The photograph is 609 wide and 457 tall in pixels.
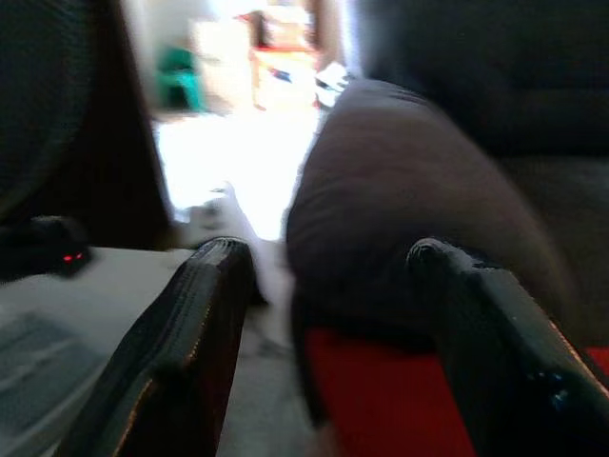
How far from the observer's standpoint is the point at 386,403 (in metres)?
0.30

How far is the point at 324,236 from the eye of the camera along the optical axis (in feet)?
0.99

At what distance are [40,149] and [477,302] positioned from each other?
1.289 ft

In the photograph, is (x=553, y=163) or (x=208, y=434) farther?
(x=553, y=163)

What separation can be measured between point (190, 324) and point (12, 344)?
18.27 inches

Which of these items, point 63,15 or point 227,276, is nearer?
point 227,276

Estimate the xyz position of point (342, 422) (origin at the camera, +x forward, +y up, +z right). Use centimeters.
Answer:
(31.5, -16.1, 2.7)

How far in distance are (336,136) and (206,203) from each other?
660 millimetres

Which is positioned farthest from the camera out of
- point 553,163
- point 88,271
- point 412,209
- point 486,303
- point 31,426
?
point 553,163

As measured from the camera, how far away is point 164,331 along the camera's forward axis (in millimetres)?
63

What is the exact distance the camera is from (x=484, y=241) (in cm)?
29.4

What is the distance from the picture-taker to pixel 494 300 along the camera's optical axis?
0.220 feet

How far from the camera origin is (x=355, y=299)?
1.012 ft

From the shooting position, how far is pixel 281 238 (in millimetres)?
331

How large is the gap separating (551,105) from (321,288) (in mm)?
757

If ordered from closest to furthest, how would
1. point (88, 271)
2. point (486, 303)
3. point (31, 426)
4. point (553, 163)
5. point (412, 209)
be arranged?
point (486, 303) → point (412, 209) → point (31, 426) → point (88, 271) → point (553, 163)

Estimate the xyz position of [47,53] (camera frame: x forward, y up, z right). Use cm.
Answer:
(32.4, 14.7, -22.3)

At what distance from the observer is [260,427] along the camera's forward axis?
2.557 ft

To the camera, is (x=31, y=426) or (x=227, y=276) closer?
(x=227, y=276)

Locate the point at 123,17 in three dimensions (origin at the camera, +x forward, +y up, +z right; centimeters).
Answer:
(85.5, 46.9, -41.8)

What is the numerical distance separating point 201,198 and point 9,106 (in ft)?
2.45

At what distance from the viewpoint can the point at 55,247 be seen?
61.2 centimetres

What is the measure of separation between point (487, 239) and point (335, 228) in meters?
0.12
